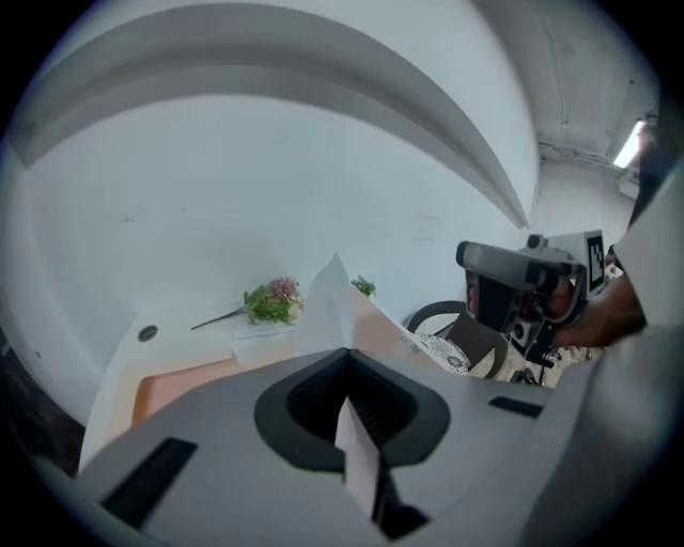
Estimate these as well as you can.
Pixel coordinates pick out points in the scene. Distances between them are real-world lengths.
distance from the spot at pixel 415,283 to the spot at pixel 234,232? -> 846 millimetres.
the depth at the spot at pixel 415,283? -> 845 millimetres.
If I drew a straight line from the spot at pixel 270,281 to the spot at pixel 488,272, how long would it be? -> 488 millimetres.
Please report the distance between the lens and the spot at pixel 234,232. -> 363 millimetres.
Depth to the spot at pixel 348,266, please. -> 577 millimetres.
